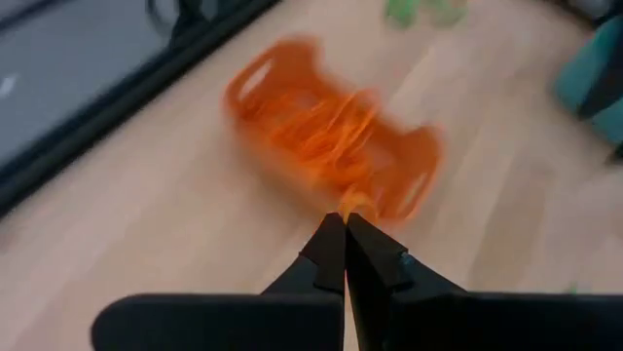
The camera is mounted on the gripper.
### Which one is more in the foreground, pixel column 22, row 273 or pixel column 581, row 150?
[1] pixel column 22, row 273 [2] pixel column 581, row 150
1

### Give me the difference in range between pixel column 580, row 56 and pixel column 540, row 226, the first being farther.
[1] 1.3 in [2] 0.9 in [3] 1.9 in [4] 2.8 in
3

### distance from pixel column 336, row 198 to pixel column 580, row 56?
[1] 4.6 in [2] 13.6 in [3] 6.6 in [4] 9.5 in
2

### What's the camera's distance to pixel column 107, row 207?
[1] 56.2 in [2] 30.2 in [3] 16.2 in [4] 8.7 in
4

### Pixel column 540, row 226 to pixel column 278, row 80, how far?
[1] 11.2 in [2] 19.5 in [3] 34.0 in
1

### Compute the depth of pixel column 278, row 80 in camera coordinates.
[1] 10.5 in [2] 5.1 in
1

### what depth is pixel column 336, row 198 at
[1] 2.7 in [2] 5.0 in [3] 16.4 in [4] 9.0 in
4

### Using depth, how far is pixel column 107, row 207 from pixel column 22, row 273?
[1] 4.1 in [2] 1.3 in [3] 2.3 in
3

